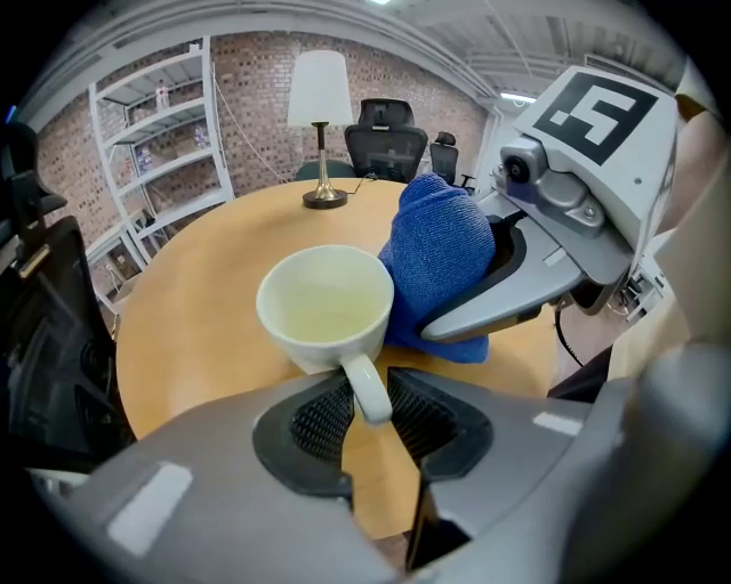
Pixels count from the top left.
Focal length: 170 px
- Who's closer to the camera, the spot at pixel [252, 226] or the spot at pixel [449, 180]?
- the spot at pixel [252, 226]
- What's the distance between the spot at pixel [454, 254] and the spot at pixel [449, 180]? In metres, please.
- 2.833 m
- Depth check: which is nearer the camera, the spot at pixel [218, 374] or the spot at pixel [213, 329]?
- the spot at pixel [218, 374]
- how about the spot at pixel [427, 383], is it farther than 0.1 m from the camera
- no
- Would you say the spot at pixel [454, 254] sits under 0.2 m away from the camera?
- yes
- Please report the distance between the lens and the spot at pixel [339, 415]. In metres, please.
- 0.079 m
- Please compute the straight-line distance between the spot at pixel [339, 415] and the spot at pixel [252, 226]. In metres, please.
- 0.435 m
- Please give distance of the spot at pixel [427, 383] from the spot at pixel [213, 329]. In metres, please.
- 0.239 m
